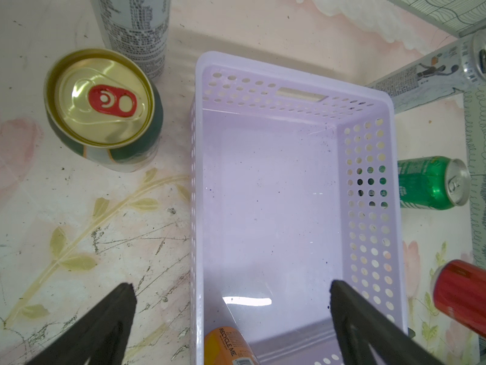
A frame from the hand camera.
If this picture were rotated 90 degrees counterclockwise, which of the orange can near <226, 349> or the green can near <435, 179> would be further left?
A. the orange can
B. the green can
B

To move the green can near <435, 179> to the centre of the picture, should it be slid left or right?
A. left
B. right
A

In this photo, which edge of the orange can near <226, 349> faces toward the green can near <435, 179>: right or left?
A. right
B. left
A

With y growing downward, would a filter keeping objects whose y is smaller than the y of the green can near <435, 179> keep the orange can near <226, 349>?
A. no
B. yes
A

